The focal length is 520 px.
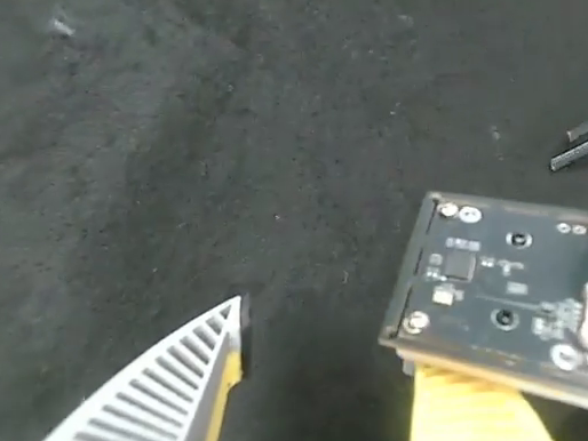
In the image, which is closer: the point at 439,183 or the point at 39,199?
the point at 39,199

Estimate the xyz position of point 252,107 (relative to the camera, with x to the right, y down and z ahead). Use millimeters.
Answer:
(-17, -46, 214)

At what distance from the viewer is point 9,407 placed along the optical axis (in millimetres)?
161

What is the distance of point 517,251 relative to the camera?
11.4 cm

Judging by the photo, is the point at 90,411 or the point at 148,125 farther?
the point at 148,125

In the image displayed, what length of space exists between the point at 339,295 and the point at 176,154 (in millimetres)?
83

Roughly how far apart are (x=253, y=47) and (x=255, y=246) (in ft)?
0.287

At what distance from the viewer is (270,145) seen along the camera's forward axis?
0.692 feet

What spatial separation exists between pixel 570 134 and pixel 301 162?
0.136m

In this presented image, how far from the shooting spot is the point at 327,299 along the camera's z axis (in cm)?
19.9

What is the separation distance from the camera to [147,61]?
0.208m

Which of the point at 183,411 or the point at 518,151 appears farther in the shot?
the point at 518,151

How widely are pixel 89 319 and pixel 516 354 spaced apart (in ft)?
0.442

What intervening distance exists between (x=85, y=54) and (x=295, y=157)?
0.091 m

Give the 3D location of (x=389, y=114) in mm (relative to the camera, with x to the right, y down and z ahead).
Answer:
(42, -46, 231)

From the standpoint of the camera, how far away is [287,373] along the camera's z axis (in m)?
0.187

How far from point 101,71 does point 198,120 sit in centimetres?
4.2

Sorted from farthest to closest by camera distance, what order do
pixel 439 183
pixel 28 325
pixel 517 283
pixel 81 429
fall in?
pixel 439 183 > pixel 28 325 > pixel 517 283 > pixel 81 429

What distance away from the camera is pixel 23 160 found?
18.4 centimetres

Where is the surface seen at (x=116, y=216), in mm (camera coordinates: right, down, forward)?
(-65, -1, 187)

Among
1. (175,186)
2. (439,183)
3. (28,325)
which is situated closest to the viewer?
(28,325)

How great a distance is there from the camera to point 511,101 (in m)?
0.251

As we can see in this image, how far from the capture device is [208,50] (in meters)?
0.217
